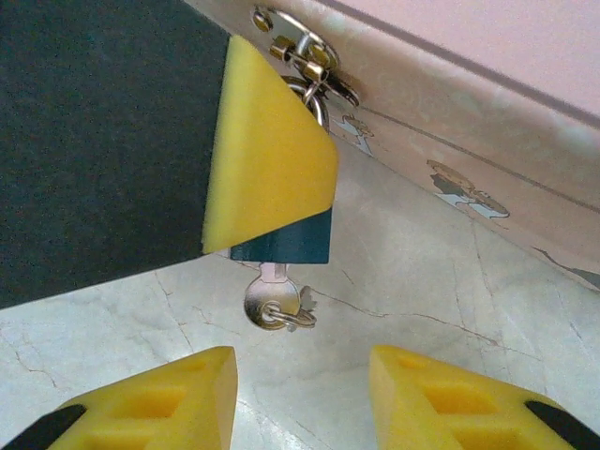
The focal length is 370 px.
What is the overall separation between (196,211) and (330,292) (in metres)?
0.089

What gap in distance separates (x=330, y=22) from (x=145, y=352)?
0.152m

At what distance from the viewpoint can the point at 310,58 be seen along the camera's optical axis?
80mm

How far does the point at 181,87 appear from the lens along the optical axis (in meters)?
0.053

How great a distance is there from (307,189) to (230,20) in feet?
0.168

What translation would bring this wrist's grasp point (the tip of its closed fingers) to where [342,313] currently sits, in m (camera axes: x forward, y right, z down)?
(0.045, 0.016, -0.002)

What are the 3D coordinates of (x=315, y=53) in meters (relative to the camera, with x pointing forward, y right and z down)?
(0.078, 0.004, -0.037)

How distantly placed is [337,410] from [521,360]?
64 millimetres

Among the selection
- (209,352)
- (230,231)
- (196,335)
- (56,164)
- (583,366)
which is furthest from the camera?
(196,335)

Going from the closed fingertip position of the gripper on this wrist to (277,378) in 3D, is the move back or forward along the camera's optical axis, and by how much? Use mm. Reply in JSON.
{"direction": "forward", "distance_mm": 49}

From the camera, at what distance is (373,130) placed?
10.6cm

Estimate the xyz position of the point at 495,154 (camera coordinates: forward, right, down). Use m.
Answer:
(0.071, 0.039, -0.014)

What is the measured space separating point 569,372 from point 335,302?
0.076 m

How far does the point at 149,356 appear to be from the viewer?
0.162m

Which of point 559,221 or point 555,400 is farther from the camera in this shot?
point 555,400

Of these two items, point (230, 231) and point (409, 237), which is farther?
point (409, 237)

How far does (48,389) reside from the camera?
17.7cm

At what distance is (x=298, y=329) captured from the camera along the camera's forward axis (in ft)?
0.466

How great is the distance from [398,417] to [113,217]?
60 millimetres

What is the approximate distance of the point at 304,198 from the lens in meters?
0.079

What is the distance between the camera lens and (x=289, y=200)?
0.075m

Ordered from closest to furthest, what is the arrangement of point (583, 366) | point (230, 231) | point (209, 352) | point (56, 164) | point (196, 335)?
point (56, 164) → point (230, 231) → point (209, 352) → point (583, 366) → point (196, 335)

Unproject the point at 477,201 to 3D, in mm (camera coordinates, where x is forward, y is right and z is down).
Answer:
(104, 52, -7)

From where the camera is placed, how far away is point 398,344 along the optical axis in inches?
5.09

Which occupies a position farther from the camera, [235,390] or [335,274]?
[335,274]

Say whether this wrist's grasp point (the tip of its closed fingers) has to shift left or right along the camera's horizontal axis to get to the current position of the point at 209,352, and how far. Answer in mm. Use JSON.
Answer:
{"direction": "left", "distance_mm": 22}

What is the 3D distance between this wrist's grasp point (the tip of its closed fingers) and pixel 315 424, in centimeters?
5.6
